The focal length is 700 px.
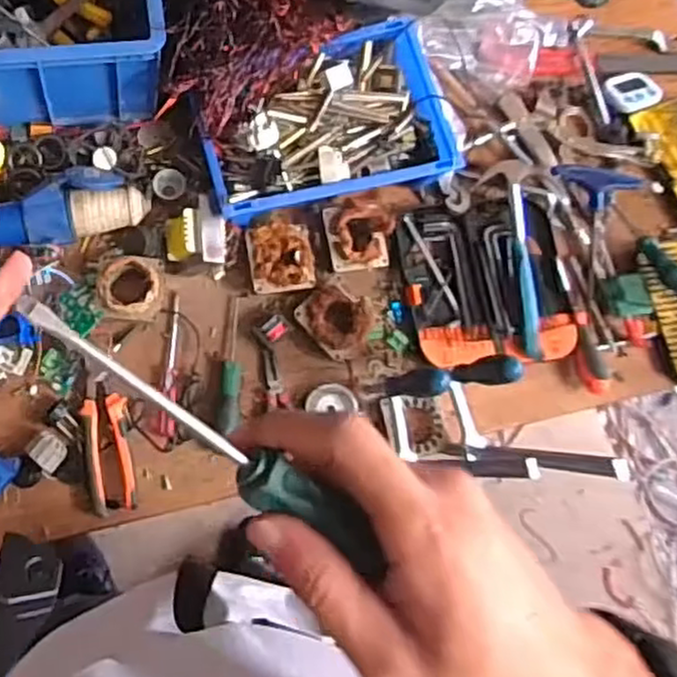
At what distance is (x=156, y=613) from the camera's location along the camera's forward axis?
23.21 inches

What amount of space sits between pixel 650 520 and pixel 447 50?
1.314 meters

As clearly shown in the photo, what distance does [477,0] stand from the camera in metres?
1.013

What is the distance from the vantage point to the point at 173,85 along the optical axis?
77.6cm

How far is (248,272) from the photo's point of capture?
878 millimetres

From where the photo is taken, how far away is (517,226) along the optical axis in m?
0.997

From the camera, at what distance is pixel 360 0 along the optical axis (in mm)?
874

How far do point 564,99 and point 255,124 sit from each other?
19.26 inches

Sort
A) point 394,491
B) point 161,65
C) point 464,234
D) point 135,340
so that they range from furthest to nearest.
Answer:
1. point 464,234
2. point 135,340
3. point 161,65
4. point 394,491

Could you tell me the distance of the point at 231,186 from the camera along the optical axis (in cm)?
84.3

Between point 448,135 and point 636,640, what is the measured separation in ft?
2.344

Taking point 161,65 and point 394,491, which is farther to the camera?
point 161,65

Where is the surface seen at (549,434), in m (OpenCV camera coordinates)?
(0.474, 0.205, 1.931)

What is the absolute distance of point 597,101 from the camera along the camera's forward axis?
109.2 centimetres

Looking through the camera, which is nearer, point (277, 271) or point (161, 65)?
point (161, 65)

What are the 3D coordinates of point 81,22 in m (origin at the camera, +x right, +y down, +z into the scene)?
(-0.347, -0.432, 0.849)

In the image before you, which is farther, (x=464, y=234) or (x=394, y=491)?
(x=464, y=234)

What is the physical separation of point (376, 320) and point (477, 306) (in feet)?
0.438

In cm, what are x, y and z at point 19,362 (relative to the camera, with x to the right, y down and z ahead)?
(-39.1, 2.9, 80.1)

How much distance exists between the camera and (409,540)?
236 mm

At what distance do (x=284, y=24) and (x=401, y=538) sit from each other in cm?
71.7

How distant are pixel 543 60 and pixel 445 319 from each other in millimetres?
454

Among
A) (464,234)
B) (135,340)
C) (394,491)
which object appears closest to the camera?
(394,491)
